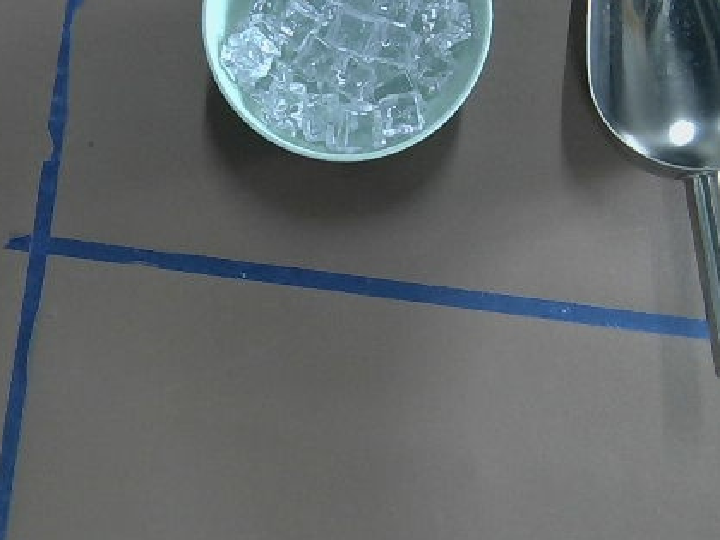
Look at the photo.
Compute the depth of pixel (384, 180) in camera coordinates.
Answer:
About 42 cm
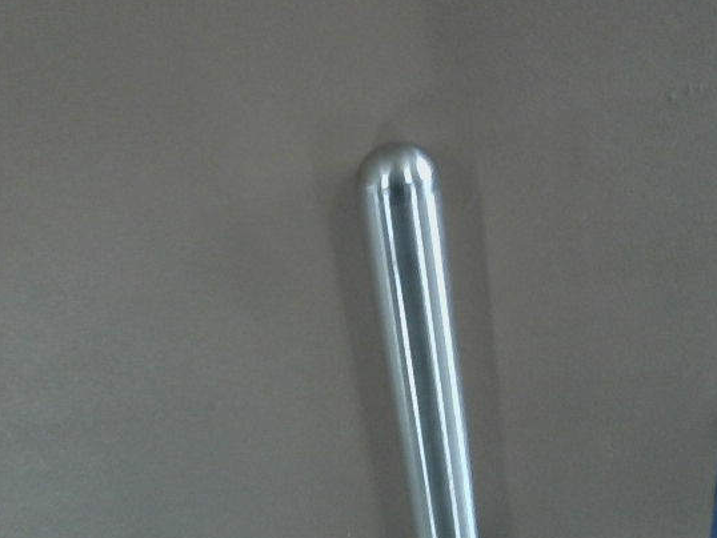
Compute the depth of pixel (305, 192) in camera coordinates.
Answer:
About 19 cm
